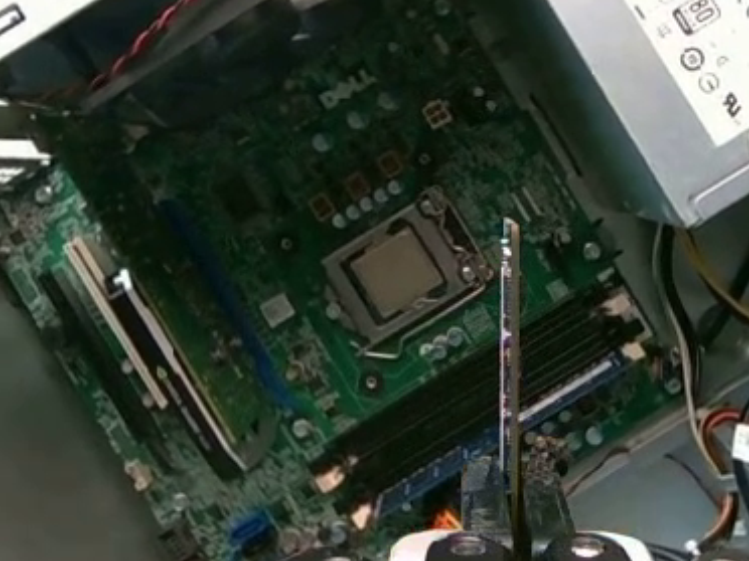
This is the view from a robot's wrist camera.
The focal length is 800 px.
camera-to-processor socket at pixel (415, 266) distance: 361 mm
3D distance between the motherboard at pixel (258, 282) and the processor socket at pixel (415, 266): 74 mm
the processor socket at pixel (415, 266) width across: 66 mm
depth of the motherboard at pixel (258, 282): 368 mm
